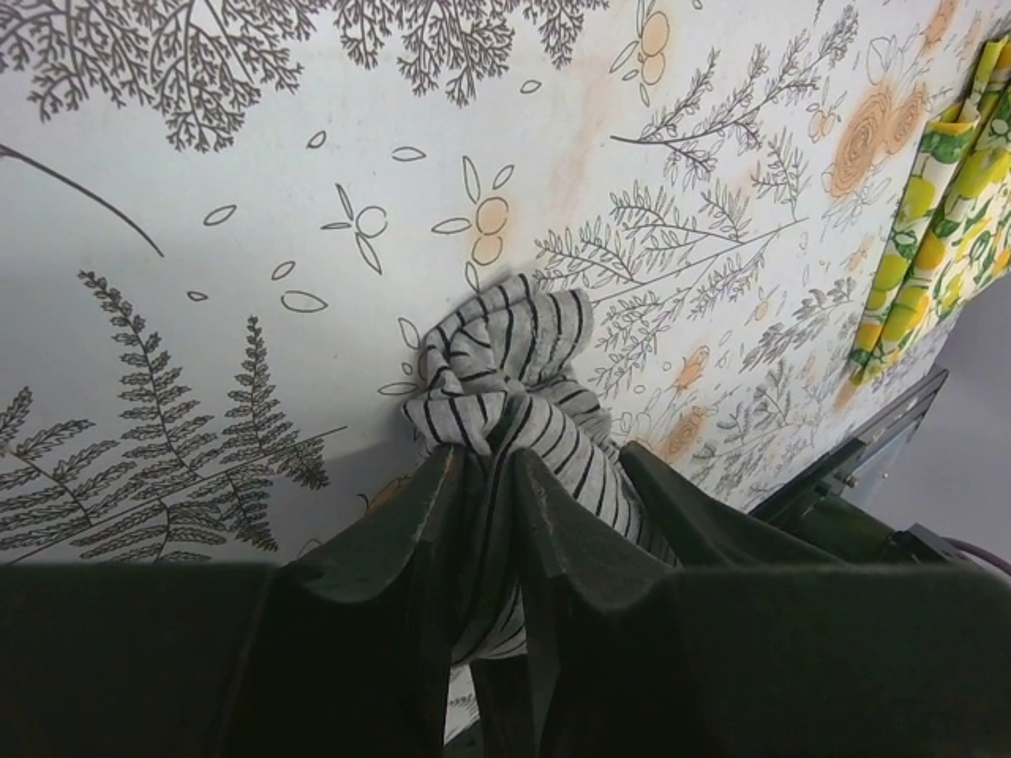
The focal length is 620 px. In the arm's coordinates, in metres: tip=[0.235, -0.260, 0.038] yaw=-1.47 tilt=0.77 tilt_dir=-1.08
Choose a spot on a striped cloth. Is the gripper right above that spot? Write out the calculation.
Striped cloth: at (503, 394)
Going straight down, the gripper lands at: (433, 418)
Offset right in the picture ≈ 0.007 m
Offset up in the picture ≈ 0.014 m
Picture right, in the arm's axes = (cos(yaw), sin(yaw)) = (cos(-1.47), sin(-1.47)) = (0.101, -0.995)
Picture up, in the arm's axes = (-sin(yaw), cos(yaw)) = (0.995, 0.101)
Move = offset right × picture right + offset up × picture up = 0.007 × (0.101, -0.995) + 0.014 × (0.995, 0.101) = (0.015, -0.006) m
Goal = tip + move = (0.235, -0.260) + (0.015, -0.006) = (0.250, -0.266) m
Length of the move = √(0.015² + (-0.006)²) = 0.016 m
Lined up (within 0.02 m)? 0.016 < 0.02, so yes
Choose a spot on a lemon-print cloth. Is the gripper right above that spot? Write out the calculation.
Lemon-print cloth: at (945, 243)
Going straight down, the gripper lands at: (433, 418)
Offset right in the picture ≈ 0.313 m
Offset up in the picture ≈ -0.026 m (as if seen from straight overhead; perspective puts the point's pixel above the landing spot)
Picture right, in the arm's axes = (cos(yaw), sin(yaw)) = (cos(-1.47), sin(-1.47)) = (0.101, -0.995)
Picture up, in the arm's axes = (-sin(yaw), cos(yaw)) = (0.995, 0.101)
Move = offset right × picture right + offset up × picture up = 0.313 × (0.101, -0.995) + (-0.026) × (0.995, 0.101) = (0.006, -0.314) m
Goal = tip + move = (0.235, -0.260) + (0.006, -0.314) = (0.241, -0.574) m
Length of the move = √(0.006² + (-0.314)²) = 0.314 m
Lined up (within 0.02 m)? 0.314 ≥ 0.02, so no
